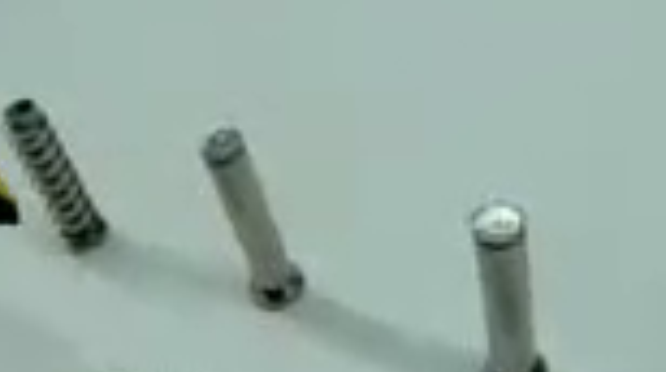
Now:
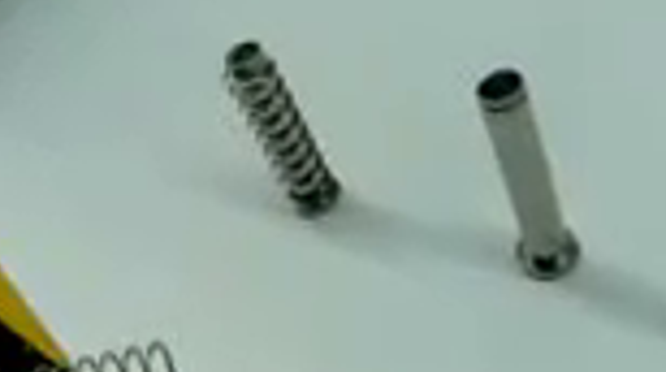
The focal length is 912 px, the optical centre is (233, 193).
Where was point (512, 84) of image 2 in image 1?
[233, 141]
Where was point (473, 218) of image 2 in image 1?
[219, 253]
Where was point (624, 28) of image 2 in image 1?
[371, 87]
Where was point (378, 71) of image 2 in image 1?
[150, 122]
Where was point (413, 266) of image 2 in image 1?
[159, 295]
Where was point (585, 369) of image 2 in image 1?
out of view
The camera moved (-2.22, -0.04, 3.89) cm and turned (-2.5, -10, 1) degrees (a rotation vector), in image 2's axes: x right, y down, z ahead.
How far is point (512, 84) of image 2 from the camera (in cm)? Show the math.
Match in image 1: (233, 141)
Lens distortion: too large to triangulate
Depth ≈ 19.6 cm
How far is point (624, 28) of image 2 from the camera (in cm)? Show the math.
Match in image 1: (371, 87)
Lens distortion: too large to triangulate
Depth ≈ 27.8 cm
